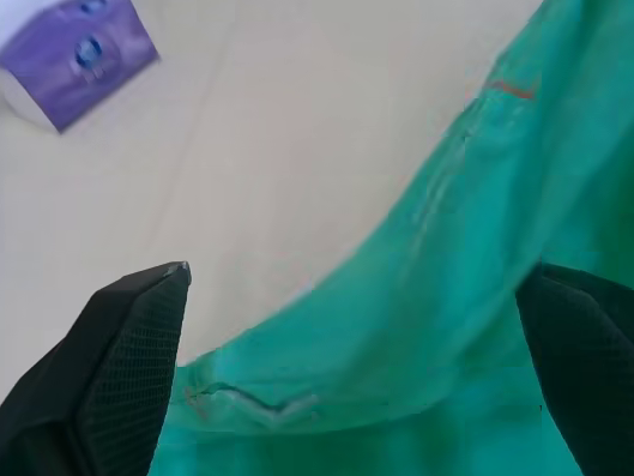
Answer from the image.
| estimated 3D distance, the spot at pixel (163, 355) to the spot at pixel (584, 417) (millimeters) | 73 |
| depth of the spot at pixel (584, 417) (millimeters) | 77 |
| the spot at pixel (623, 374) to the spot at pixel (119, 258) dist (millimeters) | 265 |
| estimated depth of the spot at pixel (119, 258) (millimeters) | 278 |
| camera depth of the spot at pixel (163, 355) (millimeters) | 87 |
